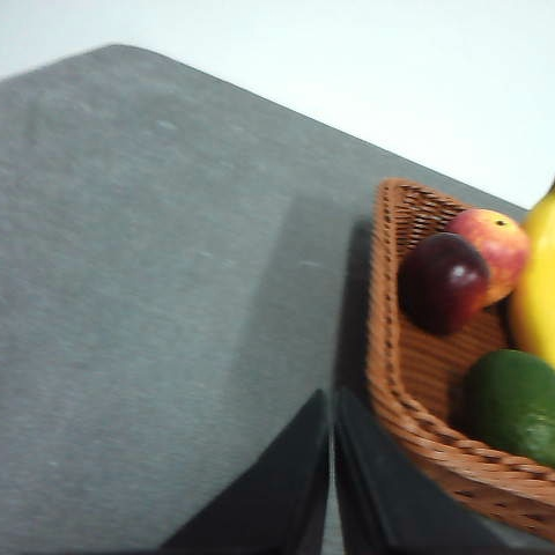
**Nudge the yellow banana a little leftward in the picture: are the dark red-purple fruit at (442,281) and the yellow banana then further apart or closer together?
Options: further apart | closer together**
closer together

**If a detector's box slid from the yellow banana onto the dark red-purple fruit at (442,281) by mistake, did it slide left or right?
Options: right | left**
left

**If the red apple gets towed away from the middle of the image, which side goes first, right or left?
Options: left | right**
right

